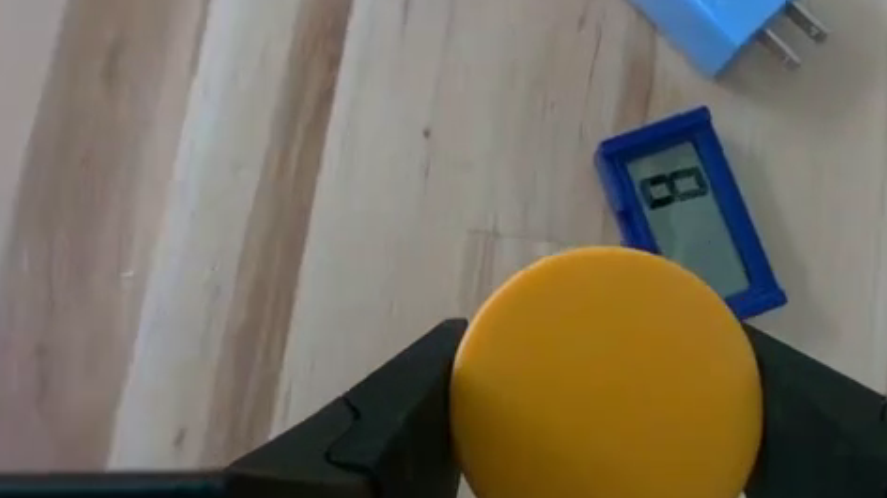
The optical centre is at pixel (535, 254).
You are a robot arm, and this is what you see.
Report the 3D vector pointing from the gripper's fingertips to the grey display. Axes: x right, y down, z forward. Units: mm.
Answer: 36, -32, 69
